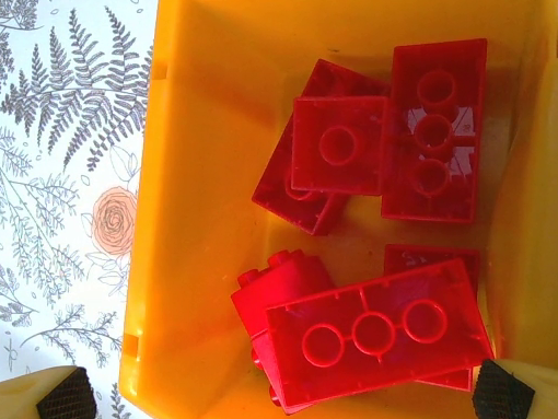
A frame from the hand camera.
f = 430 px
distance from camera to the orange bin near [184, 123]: 14cm
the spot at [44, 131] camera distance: 28cm
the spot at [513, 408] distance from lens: 8cm
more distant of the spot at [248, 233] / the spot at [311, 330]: the spot at [248, 233]
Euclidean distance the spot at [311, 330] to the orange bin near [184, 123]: 8cm
